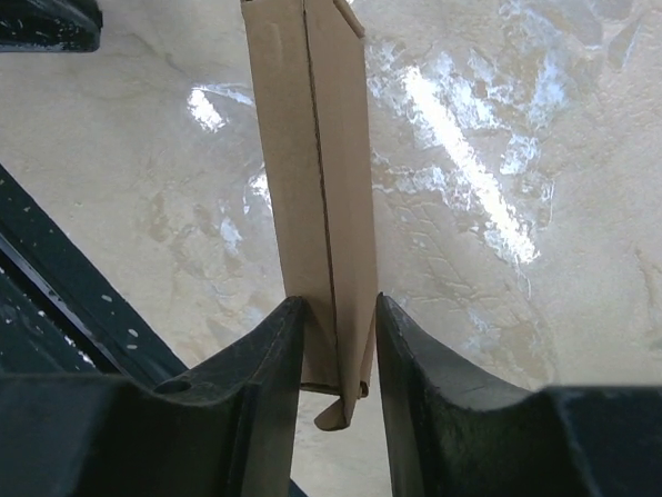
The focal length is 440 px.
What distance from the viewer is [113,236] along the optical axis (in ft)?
0.77

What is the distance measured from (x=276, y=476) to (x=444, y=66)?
184 millimetres

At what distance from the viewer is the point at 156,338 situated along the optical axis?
0.823 feet

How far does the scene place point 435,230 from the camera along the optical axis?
22.1 cm

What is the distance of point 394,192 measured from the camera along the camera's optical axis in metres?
0.22

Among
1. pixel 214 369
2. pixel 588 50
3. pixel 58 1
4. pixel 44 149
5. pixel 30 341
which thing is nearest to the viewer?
pixel 214 369

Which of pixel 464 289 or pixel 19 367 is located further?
pixel 19 367

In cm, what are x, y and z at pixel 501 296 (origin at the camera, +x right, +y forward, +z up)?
(9.0, 22.8, -2.5)

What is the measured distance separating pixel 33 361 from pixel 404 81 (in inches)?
10.08

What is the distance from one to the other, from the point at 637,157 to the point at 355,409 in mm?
197

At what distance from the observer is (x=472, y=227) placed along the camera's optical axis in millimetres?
220

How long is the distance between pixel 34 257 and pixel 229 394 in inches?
9.02

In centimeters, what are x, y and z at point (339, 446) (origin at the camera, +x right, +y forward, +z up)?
(0.5, 26.1, -11.9)

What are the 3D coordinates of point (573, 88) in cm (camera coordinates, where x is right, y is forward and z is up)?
(11.3, 19.9, 7.4)

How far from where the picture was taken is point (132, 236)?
0.23 m

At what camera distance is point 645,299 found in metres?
0.22

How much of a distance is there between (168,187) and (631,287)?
0.806 ft

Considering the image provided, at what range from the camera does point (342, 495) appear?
0.887 feet

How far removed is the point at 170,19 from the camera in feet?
0.67

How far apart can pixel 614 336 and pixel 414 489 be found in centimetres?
21.4

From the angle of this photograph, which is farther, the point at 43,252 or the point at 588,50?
the point at 43,252

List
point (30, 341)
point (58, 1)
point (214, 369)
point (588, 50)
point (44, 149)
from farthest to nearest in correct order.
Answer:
point (30, 341) → point (44, 149) → point (588, 50) → point (58, 1) → point (214, 369)

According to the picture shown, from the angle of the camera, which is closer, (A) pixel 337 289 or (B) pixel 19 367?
(A) pixel 337 289
